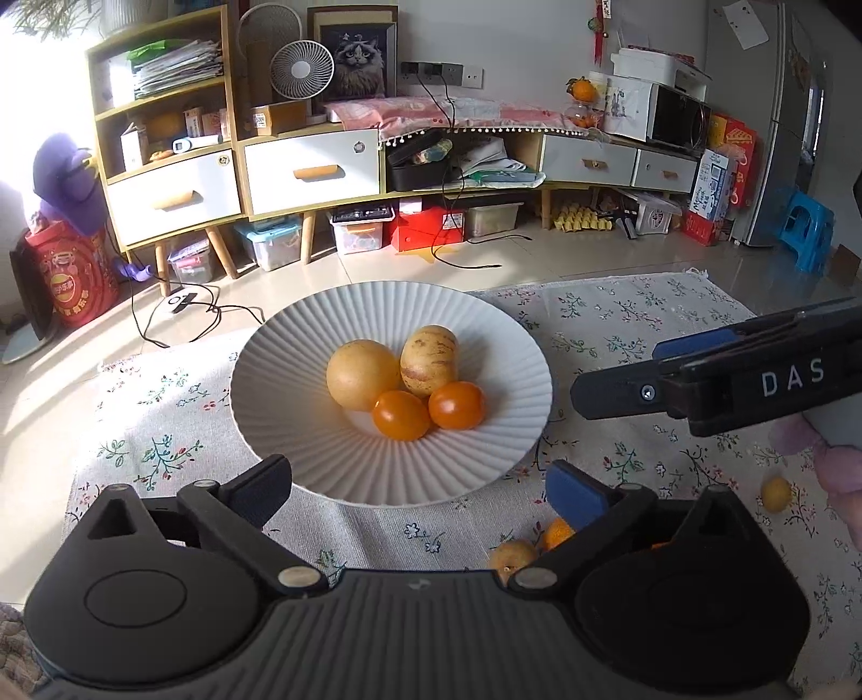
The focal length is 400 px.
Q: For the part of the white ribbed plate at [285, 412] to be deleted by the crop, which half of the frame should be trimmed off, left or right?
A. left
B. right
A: A
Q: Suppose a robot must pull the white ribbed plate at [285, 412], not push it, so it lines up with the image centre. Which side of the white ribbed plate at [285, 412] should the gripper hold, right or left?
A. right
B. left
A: A
